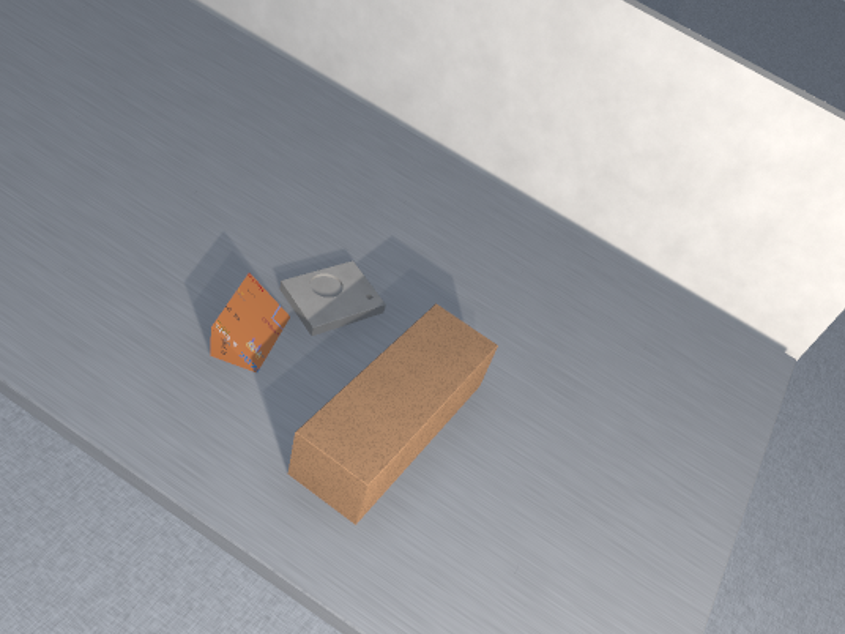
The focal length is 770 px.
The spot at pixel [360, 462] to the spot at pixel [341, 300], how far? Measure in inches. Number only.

10.4

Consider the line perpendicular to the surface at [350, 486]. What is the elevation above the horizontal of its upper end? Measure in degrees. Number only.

0

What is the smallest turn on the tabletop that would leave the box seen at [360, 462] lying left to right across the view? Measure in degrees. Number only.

55

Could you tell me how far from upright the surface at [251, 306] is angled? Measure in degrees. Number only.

48

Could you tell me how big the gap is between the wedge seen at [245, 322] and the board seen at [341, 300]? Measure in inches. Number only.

0.3

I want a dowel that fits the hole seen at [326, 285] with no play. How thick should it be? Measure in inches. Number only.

1.5

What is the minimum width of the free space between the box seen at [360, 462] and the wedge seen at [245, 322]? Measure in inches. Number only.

4.2

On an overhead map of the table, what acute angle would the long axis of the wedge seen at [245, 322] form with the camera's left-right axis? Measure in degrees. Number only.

73

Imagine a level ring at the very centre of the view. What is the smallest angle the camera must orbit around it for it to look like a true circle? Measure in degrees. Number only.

44

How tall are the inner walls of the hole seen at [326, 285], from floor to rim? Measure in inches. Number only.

0.2

